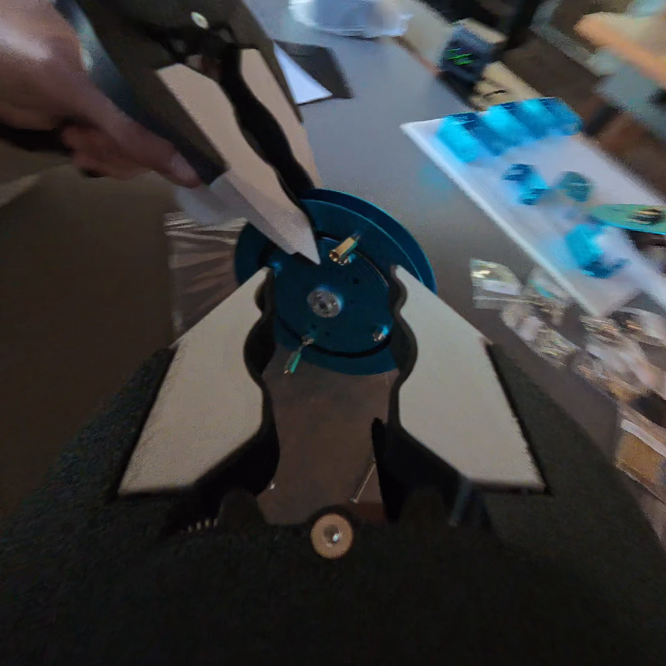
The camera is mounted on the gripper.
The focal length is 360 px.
distance camera to pixel x=483, y=55 = 504mm.
sensor-to-pixel x=602, y=53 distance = 2998mm.
pixel x=22, y=0 z distance from camera = 137mm.
pixel x=642, y=194 or pixel x=465, y=212 in front = Pixel x=465, y=212.
pixel x=483, y=55 to pixel x=552, y=330 straight line = 453mm.
